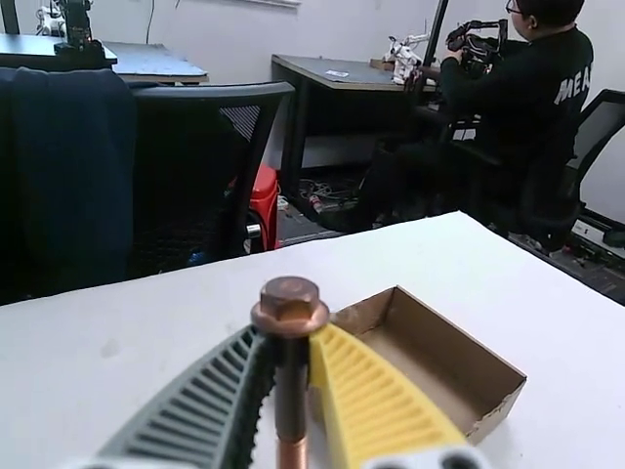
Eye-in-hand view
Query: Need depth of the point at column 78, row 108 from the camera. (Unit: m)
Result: ~0.606 m
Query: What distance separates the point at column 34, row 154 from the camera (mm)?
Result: ~603 mm
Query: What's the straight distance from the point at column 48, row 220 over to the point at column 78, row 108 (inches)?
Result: ~6.7 in
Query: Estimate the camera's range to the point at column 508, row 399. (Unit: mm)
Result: ~438 mm
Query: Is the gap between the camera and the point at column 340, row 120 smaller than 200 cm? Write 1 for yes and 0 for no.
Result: 0
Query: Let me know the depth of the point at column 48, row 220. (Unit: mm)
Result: ~651 mm
